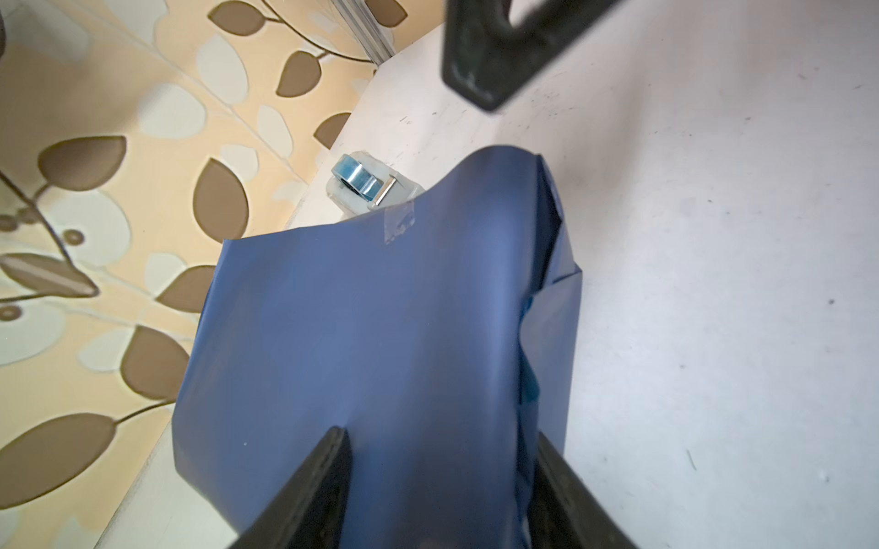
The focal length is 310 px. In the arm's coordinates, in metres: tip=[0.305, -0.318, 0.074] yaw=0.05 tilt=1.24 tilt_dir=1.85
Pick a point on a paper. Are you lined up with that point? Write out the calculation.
Paper: pixel (381, 332)
Where the gripper would land if lowered straight down: (438, 446)
Offset right in the image ≈ -0.016 m
Offset up in the image ≈ 0.036 m
Image right, in the arm's axes = (cos(yaw), sin(yaw)) = (cos(0.05), sin(0.05)) = (0.999, 0.050)
Image up, in the arm's axes = (-sin(yaw), cos(yaw)) = (-0.050, 0.999)
Move = offset right × image right + offset up × image up = -0.016 × (0.999, 0.050) + 0.036 × (-0.050, 0.999) = (-0.018, 0.035) m
Goal = tip + move = (0.305, -0.318) + (-0.018, 0.035) = (0.287, -0.283) m
Distance to move = √((-0.018)² + 0.035²) = 0.039 m
Lined up (within 0.02 m)? 0.039 ≥ 0.02, so no
